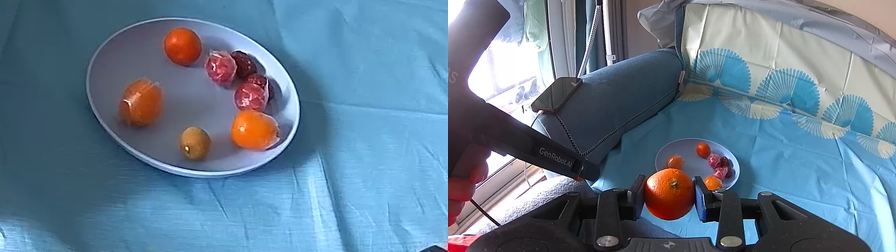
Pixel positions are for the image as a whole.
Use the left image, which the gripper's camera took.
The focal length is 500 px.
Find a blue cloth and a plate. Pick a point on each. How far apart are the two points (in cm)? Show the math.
Blue cloth: pixel (440, 74), depth ≈ 55.0 cm
Plate: pixel (106, 94), depth ≈ 43.9 cm
Difference in the image plane ≈ 40.2 cm
Depth difference = 55.0 - 43.9 = 11.1 cm
Total distance = √(difference in the image plane² + depth difference²) = √(40.2² + 11.1²) = 41.7 cm
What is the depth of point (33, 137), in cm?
41.4
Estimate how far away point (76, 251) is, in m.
0.35
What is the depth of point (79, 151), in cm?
41.3
